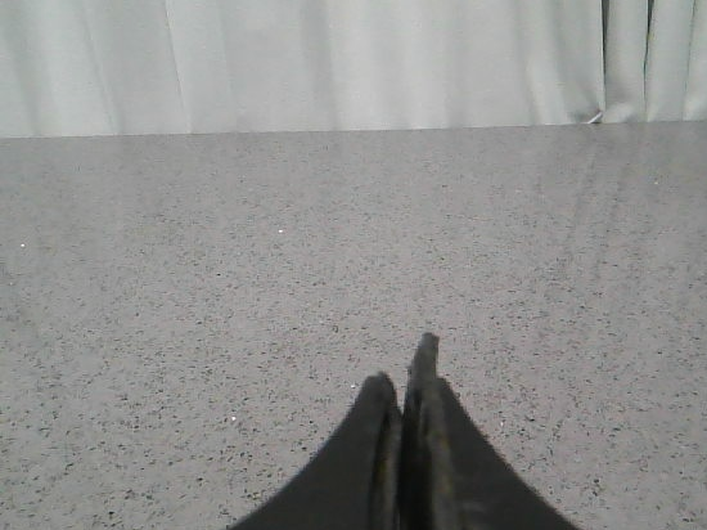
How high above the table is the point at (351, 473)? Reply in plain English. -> It's 198 millimetres up.
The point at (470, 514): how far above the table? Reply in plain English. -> It's 201 millimetres up.
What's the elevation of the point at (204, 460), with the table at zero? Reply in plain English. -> It's 0 millimetres up.
